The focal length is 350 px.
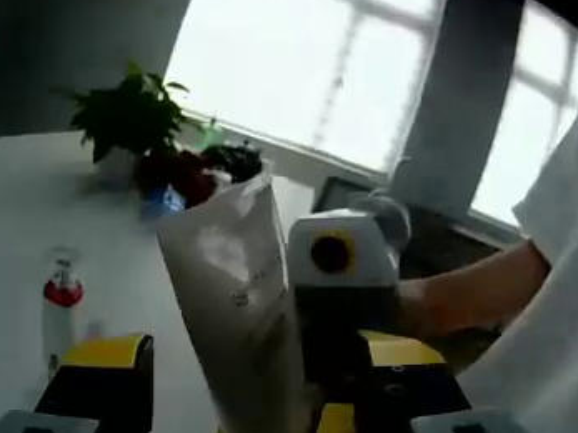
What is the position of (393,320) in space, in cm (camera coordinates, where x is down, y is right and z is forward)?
(6.8, 6.9, 21.7)

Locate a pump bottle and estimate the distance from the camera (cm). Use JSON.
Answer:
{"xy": [62, 310], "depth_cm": 28.9}

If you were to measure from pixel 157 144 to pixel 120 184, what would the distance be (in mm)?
171

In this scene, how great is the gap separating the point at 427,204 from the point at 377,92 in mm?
812

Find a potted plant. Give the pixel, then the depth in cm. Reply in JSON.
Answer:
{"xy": [125, 115], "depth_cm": 88.6}

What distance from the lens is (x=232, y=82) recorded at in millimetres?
2234

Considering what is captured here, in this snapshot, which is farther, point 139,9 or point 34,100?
point 34,100

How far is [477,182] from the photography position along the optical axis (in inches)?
87.00

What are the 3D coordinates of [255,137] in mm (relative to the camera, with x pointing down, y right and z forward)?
(-522, -215, 2286)

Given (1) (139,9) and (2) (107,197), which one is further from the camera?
(1) (139,9)

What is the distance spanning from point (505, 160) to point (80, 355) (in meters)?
2.686

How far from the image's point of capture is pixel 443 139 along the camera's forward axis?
2.152 metres

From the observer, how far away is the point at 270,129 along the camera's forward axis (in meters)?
2.308

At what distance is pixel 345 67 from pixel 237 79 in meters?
0.731

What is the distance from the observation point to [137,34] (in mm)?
2070

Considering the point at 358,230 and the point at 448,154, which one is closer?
the point at 358,230

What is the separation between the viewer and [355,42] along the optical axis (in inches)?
82.71

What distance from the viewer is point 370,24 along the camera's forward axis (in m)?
2.055

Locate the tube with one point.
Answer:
(242, 327)

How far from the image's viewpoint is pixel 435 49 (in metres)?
2.006
